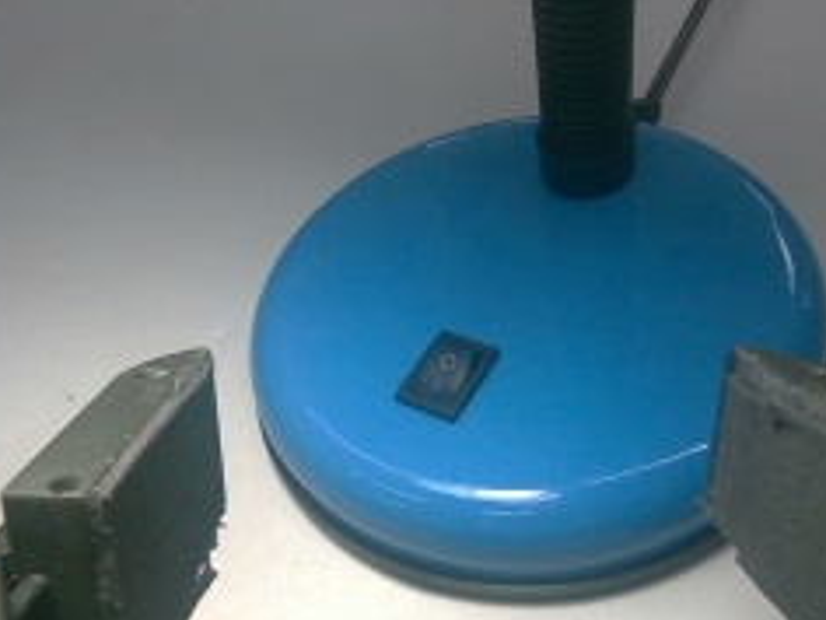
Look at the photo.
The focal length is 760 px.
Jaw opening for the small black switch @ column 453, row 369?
13 mm
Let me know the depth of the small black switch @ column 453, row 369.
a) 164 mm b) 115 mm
a
